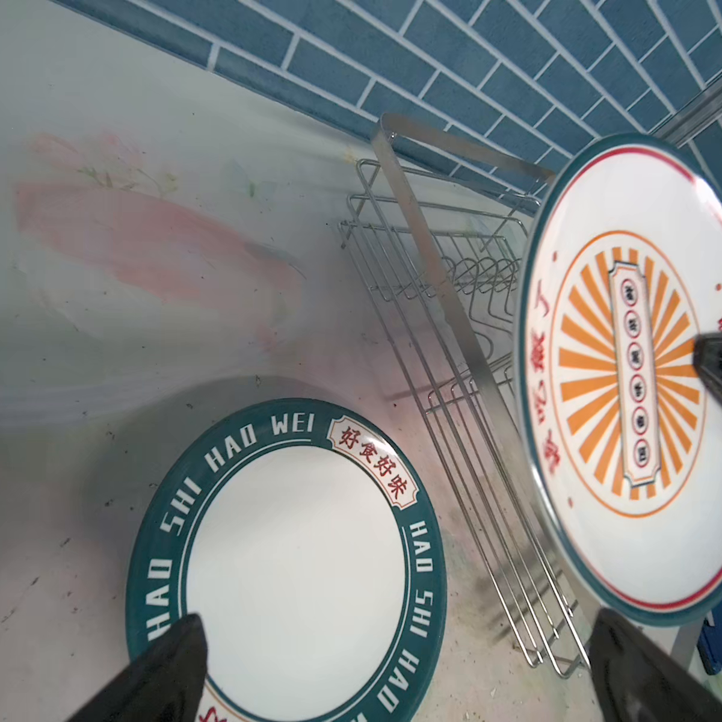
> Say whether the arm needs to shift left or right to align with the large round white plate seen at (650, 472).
Going by the photo, right.
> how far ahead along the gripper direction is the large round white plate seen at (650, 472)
7.3 cm more.
